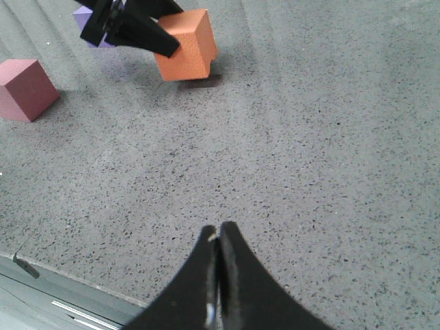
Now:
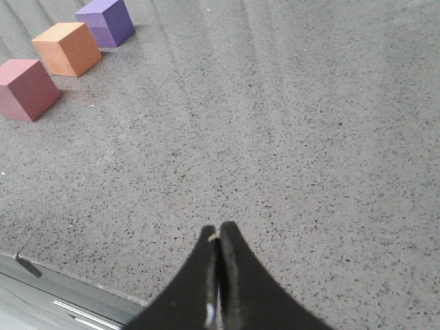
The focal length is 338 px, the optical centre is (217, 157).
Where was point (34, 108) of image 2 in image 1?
[32, 109]
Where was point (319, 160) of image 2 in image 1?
[317, 160]
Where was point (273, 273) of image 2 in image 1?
[271, 274]
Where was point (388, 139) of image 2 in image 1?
[386, 139]
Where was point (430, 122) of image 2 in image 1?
[428, 122]
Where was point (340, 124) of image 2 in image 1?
[338, 123]
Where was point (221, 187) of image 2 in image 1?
[218, 187]
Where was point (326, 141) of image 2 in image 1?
[324, 140]
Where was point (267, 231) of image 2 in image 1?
[265, 231]
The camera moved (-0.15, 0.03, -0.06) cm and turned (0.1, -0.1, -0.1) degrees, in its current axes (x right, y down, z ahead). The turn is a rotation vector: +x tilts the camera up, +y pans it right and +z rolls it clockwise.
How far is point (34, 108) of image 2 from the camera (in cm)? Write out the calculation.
Same point in image 1: (32, 109)
Lens distortion: small
With the camera's turn undone = (32, 109) rotated by (-0.1, 0.1, 0.1) degrees = (33, 109)
Disparity in x = 33 - 34 = -1 px, too small to triangulate
Depth: about 45.6 cm
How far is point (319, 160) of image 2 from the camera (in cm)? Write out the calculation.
Same point in image 1: (317, 160)
Lens distortion: small
With the camera's turn undone = (317, 160) rotated by (-0.1, 0.1, 0.1) degrees = (318, 161)
Disparity in x = 318 - 319 = -1 px, too small to triangulate
Depth: about 30.6 cm
